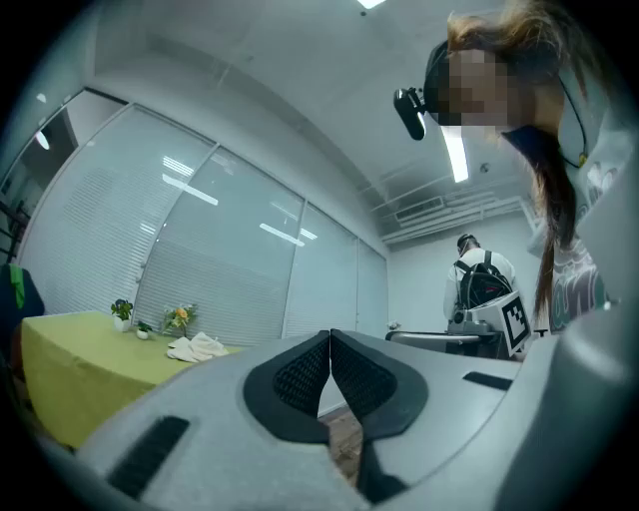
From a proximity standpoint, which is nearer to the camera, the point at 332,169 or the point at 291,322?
the point at 291,322

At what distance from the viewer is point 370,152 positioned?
1940 millimetres

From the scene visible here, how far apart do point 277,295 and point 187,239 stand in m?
0.800

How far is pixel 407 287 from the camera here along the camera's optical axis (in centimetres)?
254.4

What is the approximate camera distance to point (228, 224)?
103.3 cm

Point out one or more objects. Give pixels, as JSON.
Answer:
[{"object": "backpack", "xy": [479, 284]}]

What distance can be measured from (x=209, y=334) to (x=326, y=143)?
2.707 m

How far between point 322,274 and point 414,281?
1.905m

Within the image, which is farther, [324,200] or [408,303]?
[408,303]

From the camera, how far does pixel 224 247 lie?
98.3cm

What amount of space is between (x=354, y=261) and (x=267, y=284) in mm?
1323

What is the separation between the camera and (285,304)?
1.235 m

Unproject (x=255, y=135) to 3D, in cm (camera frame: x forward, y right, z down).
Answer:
(132.2, -77.1, -133.6)

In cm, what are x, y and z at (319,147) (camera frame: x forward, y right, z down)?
(208.2, -7.3, -171.2)

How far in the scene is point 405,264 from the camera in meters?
2.756

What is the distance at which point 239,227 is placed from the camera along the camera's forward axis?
1094 mm

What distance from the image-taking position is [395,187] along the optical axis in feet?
7.975

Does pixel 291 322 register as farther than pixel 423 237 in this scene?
No
